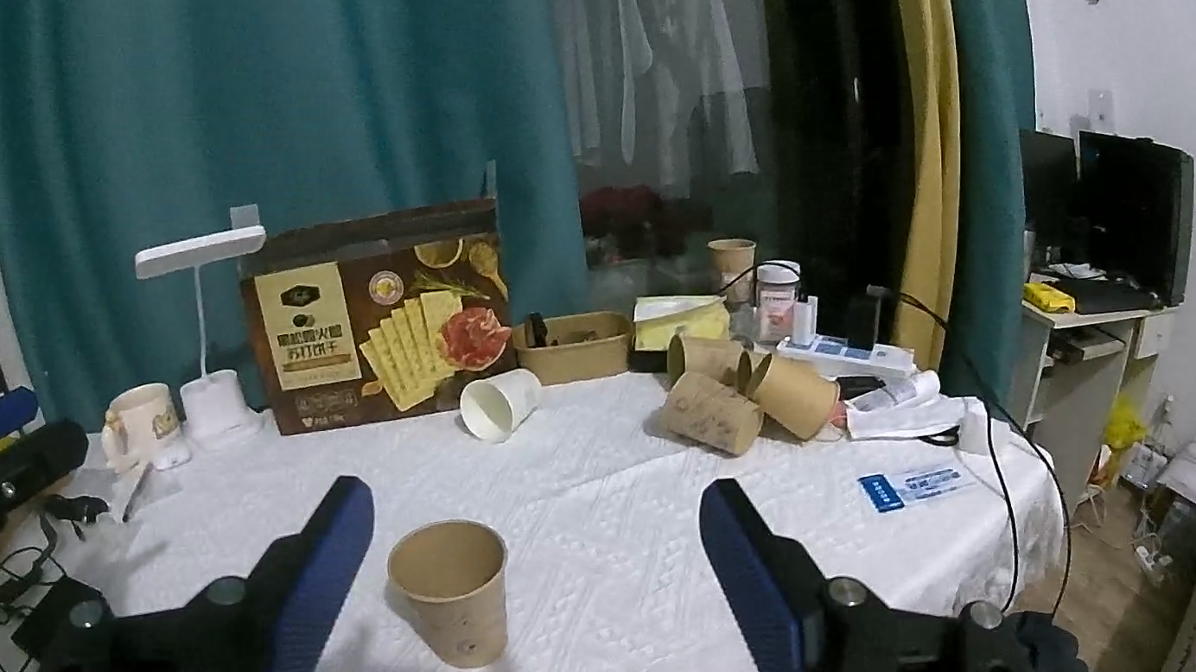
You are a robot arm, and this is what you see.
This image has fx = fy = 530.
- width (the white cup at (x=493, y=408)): 93 millimeters.
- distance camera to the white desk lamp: 638 millimeters.
